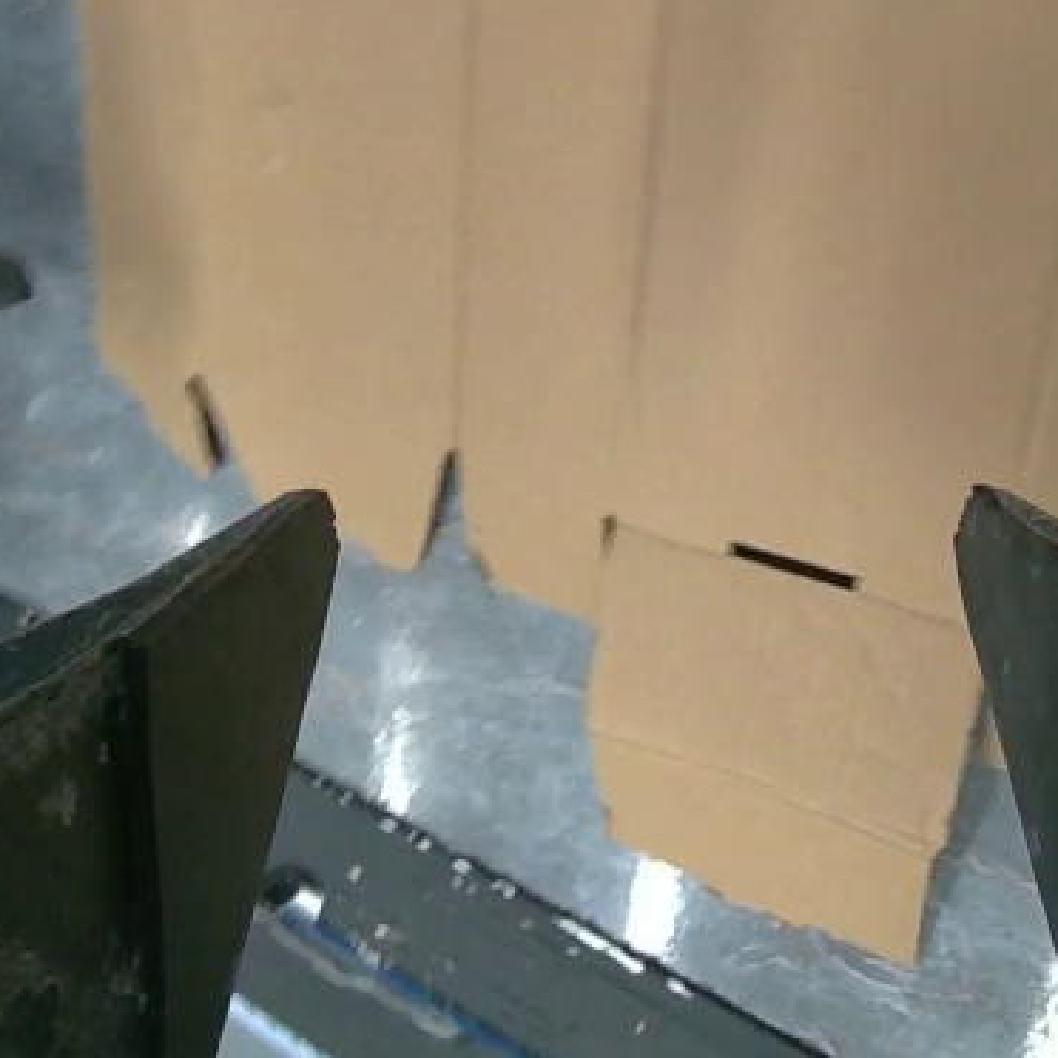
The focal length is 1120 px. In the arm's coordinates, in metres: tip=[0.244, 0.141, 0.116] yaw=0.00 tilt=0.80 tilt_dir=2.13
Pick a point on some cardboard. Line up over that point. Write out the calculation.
Cardboard: at (766, 123)
Where the gripper would land: (876, 365)
Offset right in the image ~ -0.025 m
Offset up in the image ~ 0.050 m
Image right, in the arm's axes = (cos(yaw), sin(yaw)) = (cos(0.00), sin(0.00)) = (1.000, 0.000)
Image up, in the arm's axes = (-sin(yaw), cos(yaw)) = (0.000, 1.000)
Move = offset right * image right + offset up * image up = -0.025 * (1.000, 0.000) + 0.050 * (0.000, 1.000) = (-0.025, 0.050) m
Goal = tip + move = (0.244, 0.141) + (-0.025, 0.050) = (0.219, 0.191) m
Length of the move = sqrt((-0.025)**2 + 0.050**2) = 0.056 m
Lined up before moving (within 0.02 m)? 0.056 >= 0.02, so no
